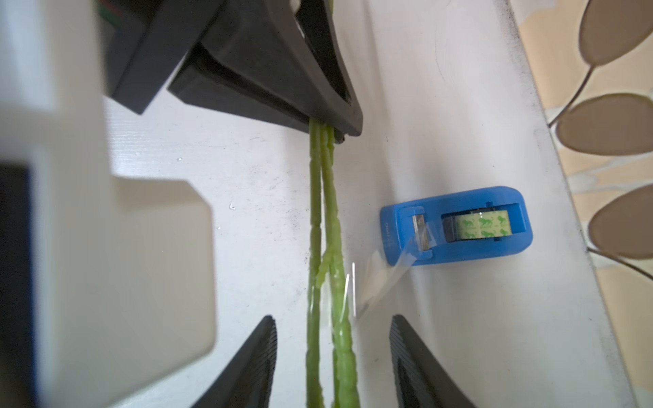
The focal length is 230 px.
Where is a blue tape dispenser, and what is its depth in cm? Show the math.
Location: (474, 224)
Edges: (382, 237), (528, 217)
Apparent span = sqrt((528 - 382)^2 + (237 - 217)^2) = 147 px
Actual span ≈ 12.0 cm
Depth = focal length * actual span / apparent span = 230 * 12.0 / 147 = 18.8 cm
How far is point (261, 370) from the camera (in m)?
0.08
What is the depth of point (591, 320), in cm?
25.7
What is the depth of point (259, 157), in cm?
19.8
